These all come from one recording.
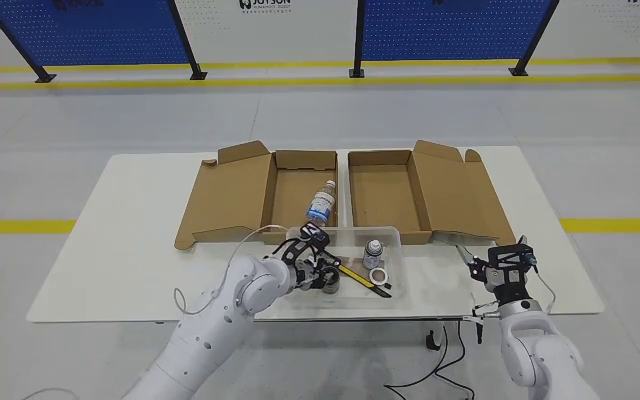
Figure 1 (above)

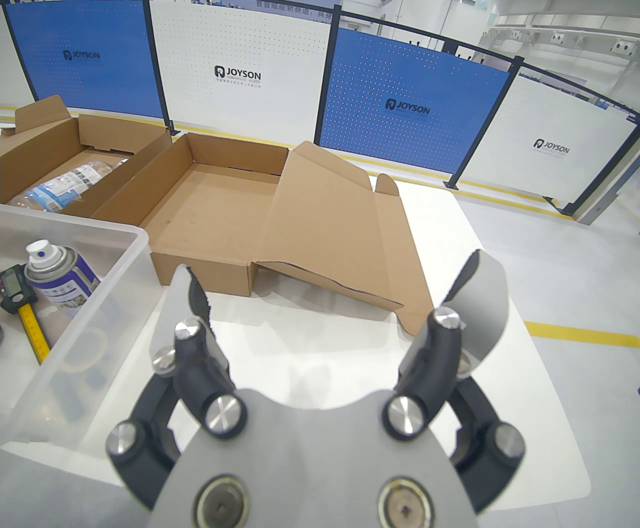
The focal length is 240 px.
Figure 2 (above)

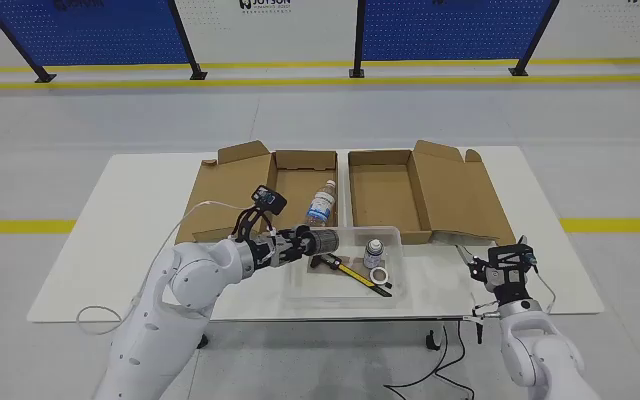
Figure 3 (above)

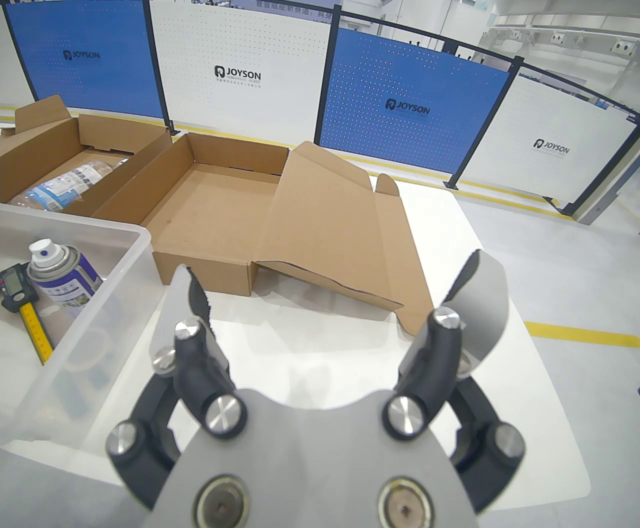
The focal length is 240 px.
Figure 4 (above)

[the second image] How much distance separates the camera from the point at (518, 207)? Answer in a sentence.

The point at (518, 207) sits about 2.42 m away.

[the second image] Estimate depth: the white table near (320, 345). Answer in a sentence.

Its depth is about 0.29 m.

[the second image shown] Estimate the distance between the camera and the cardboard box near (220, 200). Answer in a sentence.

It's 0.44 m away.

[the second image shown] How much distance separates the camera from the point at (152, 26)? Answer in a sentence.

The point at (152, 26) sits about 1.79 m away.

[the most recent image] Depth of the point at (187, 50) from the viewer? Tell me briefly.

About 1.92 m from the camera.

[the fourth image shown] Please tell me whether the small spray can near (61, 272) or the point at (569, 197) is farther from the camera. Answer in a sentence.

The point at (569, 197) is further.

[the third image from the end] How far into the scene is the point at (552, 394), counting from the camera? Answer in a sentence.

Its depth is about 0.29 m.

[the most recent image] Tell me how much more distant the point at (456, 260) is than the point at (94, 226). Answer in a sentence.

The point at (456, 260) is farther by 0.20 m.

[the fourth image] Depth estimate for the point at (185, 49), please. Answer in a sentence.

It's 1.91 m away.

